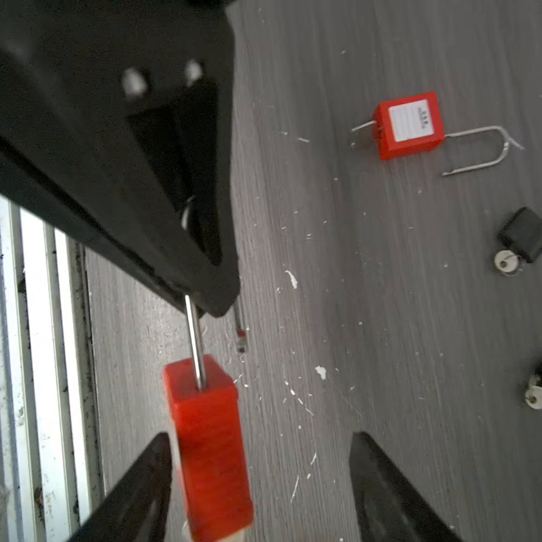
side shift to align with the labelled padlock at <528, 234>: Right by 8.3 in.
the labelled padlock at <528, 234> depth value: 9.4 in.
